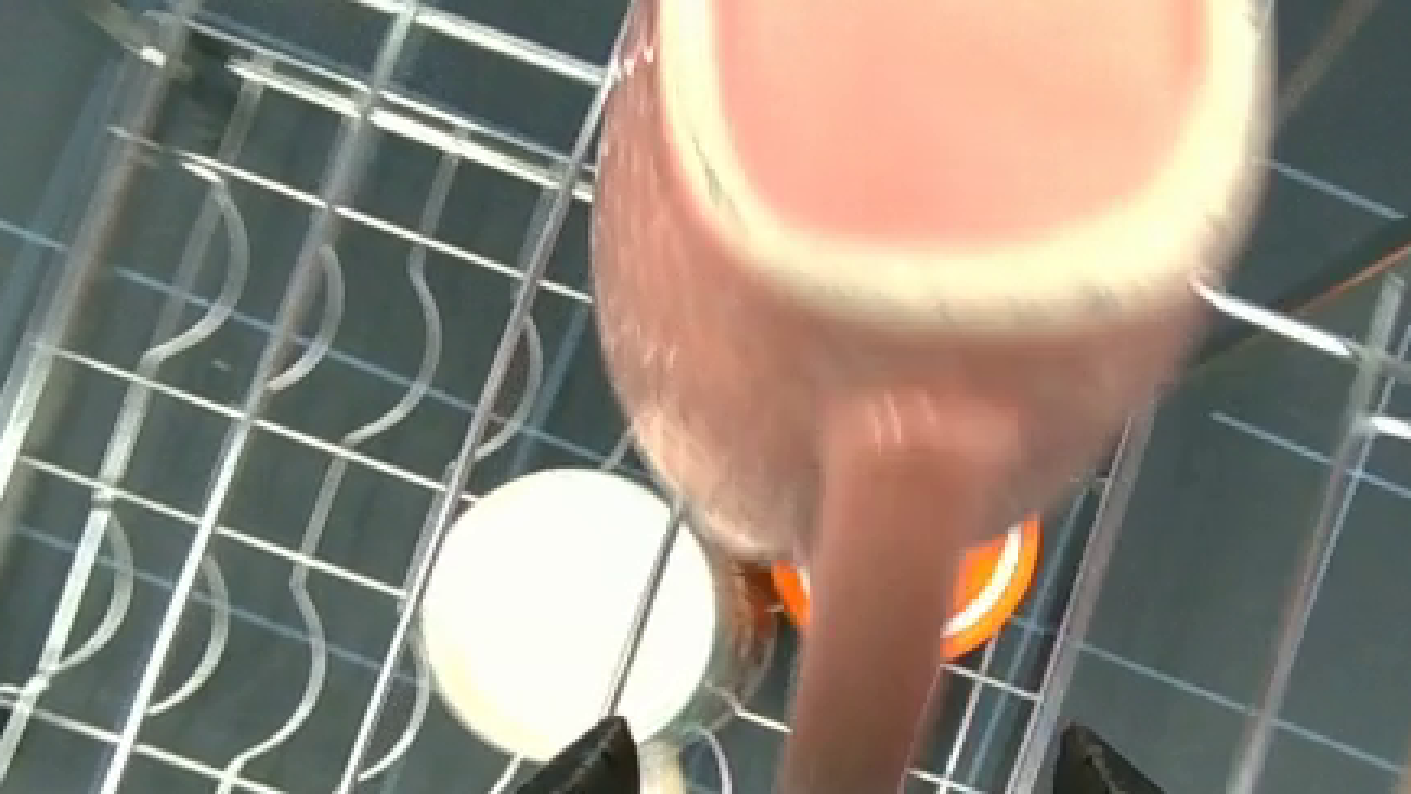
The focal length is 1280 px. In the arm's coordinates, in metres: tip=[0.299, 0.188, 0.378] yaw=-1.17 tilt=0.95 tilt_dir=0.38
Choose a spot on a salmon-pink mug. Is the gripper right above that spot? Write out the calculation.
Salmon-pink mug: at (937, 128)
Where the gripper would land: (842, 738)
Offset right in the image ≈ 0.004 m
Offset up in the image ≈ 0.046 m
Image right, in the arm's axes = (cos(yaw), sin(yaw)) = (cos(-1.17), sin(-1.17)) = (0.390, -0.921)
Image up, in the arm's axes = (-sin(yaw), cos(yaw)) = (0.921, 0.390)
Move = offset right × image right + offset up × image up = 0.004 × (0.390, -0.921) + 0.046 × (0.921, 0.390) = (0.044, 0.014) m
New position = tip + move = (0.299, 0.188) + (0.044, 0.014) = (0.343, 0.202) m
Length of the move = √(0.044² + 0.014²) = 0.046 m
Lined up (within 0.02 m)? 0.046 ≥ 0.02, so no
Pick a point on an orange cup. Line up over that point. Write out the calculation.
Orange cup: at (996, 577)
Where the gripper would land: (842, 738)
Offset right in the image ≈ 0.050 m
Offset up in the image ≈ 0.039 m
Image right, in the arm's axes = (cos(yaw), sin(yaw)) = (cos(-1.17), sin(-1.17)) = (0.390, -0.921)
Image up, in the arm's axes = (-sin(yaw), cos(yaw)) = (0.921, 0.390)
Move = offset right × image right + offset up × image up = 0.050 × (0.390, -0.921) + 0.039 × (0.921, 0.390) = (0.055, -0.031) m
New position = tip + move = (0.299, 0.188) + (0.055, -0.031) = (0.354, 0.157) m
Length of the move = √(0.055² + (-0.031)²) = 0.063 m
Already lined up (within 0.02 m)? 0.063 ≥ 0.02, so no
